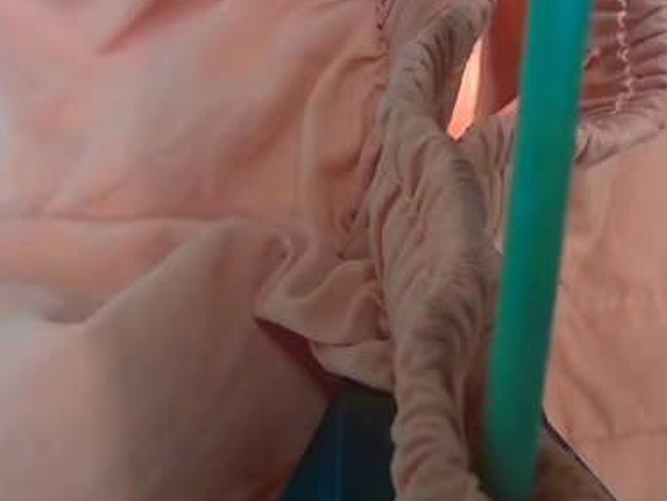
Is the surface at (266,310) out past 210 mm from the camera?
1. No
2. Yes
1
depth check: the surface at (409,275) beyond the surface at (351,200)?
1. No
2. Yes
1
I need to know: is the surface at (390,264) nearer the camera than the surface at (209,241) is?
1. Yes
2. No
1
